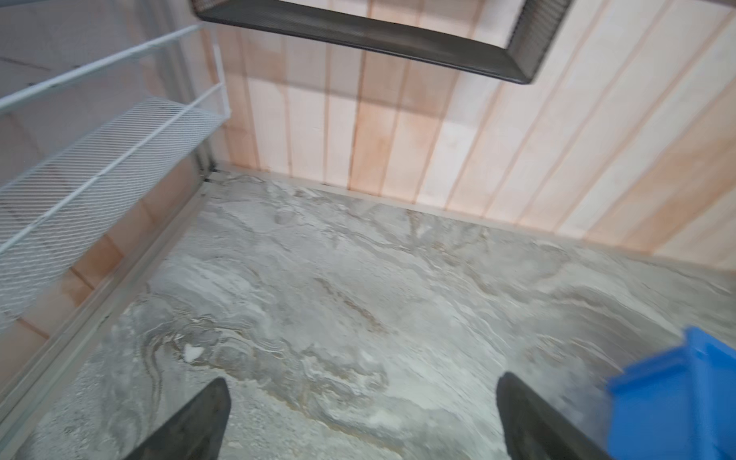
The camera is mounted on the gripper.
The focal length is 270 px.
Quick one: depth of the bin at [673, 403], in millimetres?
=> 262
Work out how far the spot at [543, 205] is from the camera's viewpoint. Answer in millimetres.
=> 519
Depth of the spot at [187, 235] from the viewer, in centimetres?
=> 41
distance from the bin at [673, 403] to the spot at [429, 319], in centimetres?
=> 24
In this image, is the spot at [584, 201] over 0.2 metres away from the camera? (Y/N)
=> Y
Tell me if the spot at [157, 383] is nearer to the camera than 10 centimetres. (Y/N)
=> N
